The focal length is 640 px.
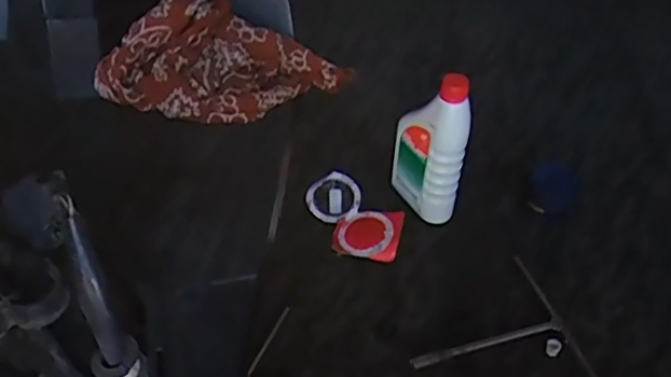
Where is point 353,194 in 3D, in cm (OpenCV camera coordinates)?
(2.2, 0.7, 80.3)

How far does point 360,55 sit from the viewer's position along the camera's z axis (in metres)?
1.128

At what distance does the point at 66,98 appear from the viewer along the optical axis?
50.0 centimetres

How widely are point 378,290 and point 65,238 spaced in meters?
0.532

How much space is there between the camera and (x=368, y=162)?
2.932 feet

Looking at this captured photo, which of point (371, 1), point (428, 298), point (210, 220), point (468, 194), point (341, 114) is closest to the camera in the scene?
point (210, 220)

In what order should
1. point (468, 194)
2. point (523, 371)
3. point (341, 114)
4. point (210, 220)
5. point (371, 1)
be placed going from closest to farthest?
1. point (210, 220)
2. point (523, 371)
3. point (468, 194)
4. point (341, 114)
5. point (371, 1)

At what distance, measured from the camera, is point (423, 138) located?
728mm

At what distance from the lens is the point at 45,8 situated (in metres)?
0.483

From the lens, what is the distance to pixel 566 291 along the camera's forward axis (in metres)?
0.710

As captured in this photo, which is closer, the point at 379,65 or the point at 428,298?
the point at 428,298

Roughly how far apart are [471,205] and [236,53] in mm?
400

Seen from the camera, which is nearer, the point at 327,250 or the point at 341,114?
the point at 327,250

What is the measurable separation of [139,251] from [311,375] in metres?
0.353

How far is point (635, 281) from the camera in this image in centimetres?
72.5

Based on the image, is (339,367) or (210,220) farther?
(339,367)

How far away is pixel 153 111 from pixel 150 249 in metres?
0.175

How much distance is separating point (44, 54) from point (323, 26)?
0.731 meters

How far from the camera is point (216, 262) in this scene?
324mm

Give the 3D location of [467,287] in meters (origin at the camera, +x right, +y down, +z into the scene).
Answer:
(0.148, 0.111, 0.714)

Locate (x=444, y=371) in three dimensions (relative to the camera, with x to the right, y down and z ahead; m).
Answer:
(0.111, 0.185, 0.643)

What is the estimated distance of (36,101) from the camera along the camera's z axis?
0.489 metres

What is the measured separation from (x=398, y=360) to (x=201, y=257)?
386mm
